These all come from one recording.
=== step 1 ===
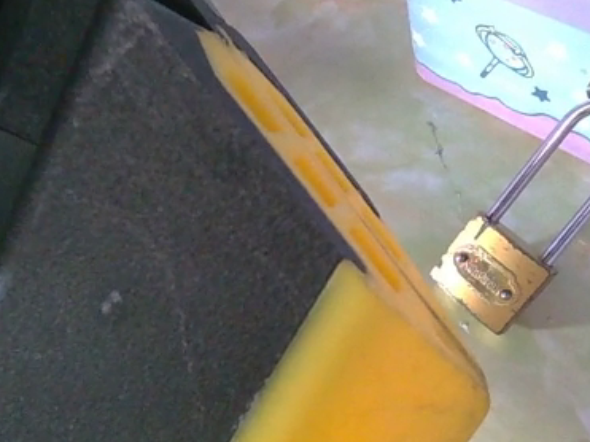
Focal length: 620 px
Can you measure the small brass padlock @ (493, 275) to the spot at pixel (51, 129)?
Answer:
15.2 centimetres.
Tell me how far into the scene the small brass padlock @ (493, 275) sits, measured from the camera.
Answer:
18.6 centimetres.
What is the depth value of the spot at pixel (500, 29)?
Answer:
18.9 centimetres.
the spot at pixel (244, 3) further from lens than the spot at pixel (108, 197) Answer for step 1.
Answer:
Yep.
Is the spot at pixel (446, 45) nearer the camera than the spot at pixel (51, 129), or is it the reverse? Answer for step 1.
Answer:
The spot at pixel (51, 129).
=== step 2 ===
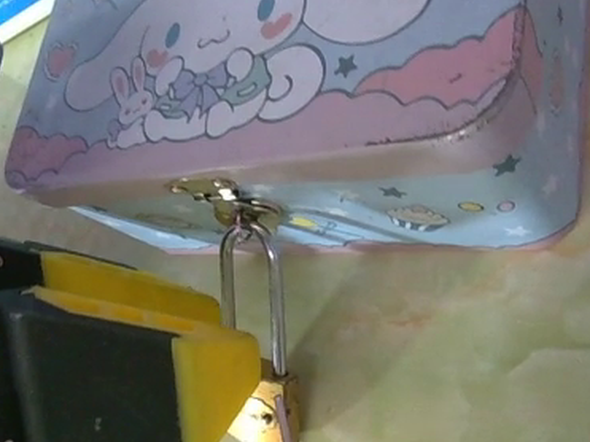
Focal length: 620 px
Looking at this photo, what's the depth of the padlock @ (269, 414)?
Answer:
19.0 centimetres.
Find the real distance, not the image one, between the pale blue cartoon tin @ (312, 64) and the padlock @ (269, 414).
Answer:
10.6 centimetres.
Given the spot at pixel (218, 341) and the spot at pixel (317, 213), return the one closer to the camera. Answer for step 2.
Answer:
The spot at pixel (218, 341).
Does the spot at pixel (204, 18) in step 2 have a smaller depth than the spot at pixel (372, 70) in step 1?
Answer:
Yep.
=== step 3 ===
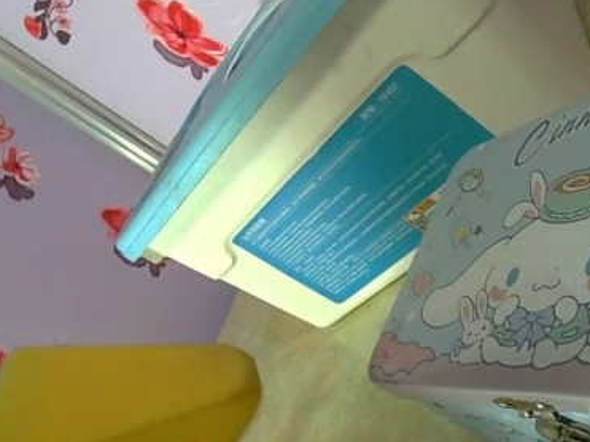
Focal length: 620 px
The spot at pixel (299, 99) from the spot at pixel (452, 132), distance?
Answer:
9.0 centimetres.
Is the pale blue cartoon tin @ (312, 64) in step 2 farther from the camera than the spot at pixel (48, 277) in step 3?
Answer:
Nope.
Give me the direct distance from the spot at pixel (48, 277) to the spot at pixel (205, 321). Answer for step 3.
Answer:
21.8 centimetres.
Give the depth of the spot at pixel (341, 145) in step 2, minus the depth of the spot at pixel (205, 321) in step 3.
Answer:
-73.6 centimetres.
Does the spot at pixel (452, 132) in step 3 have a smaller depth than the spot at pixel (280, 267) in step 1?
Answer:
Nope.
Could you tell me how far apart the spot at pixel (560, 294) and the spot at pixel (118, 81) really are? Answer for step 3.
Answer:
76.3 centimetres.
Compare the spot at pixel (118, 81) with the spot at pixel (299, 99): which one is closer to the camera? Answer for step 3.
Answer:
The spot at pixel (299, 99).
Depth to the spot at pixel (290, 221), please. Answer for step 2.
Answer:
19.4 centimetres.
